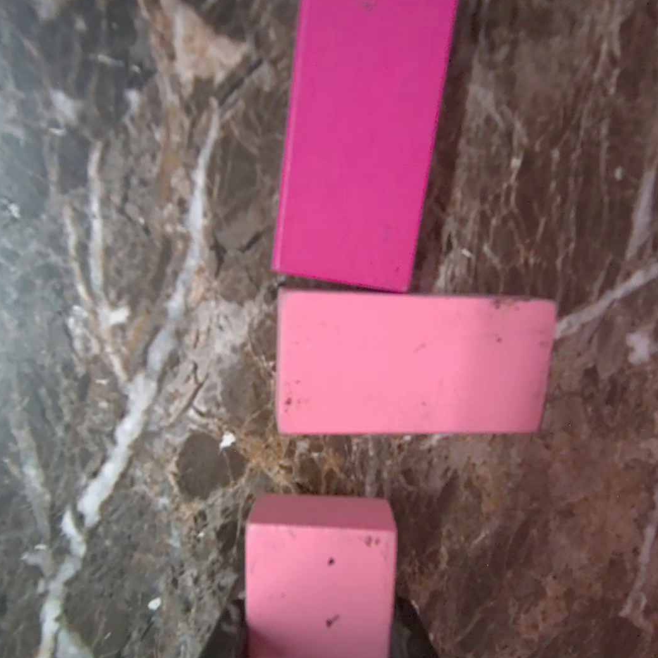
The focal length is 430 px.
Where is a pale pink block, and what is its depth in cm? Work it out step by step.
Location: (319, 543)
Endpoints: (247, 620), (391, 620)
Apparent size = 391 - 247 = 144 px
Physical size ≈ 2.8 cm
Depth = focal length · physical size / apparent size = 430 · 2.8 / 144 = 8.4 cm
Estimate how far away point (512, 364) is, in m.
0.095
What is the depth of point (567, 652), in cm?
13.4
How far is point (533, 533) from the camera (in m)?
0.123
